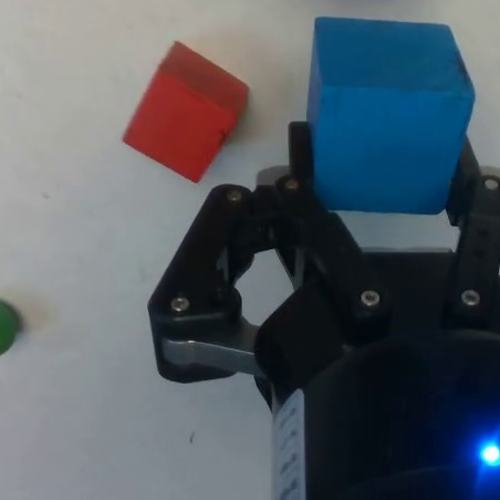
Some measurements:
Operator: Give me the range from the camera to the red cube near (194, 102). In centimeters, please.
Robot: Approx. 35.5 cm.
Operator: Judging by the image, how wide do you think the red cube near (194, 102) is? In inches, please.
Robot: Approx. 1.9 in.
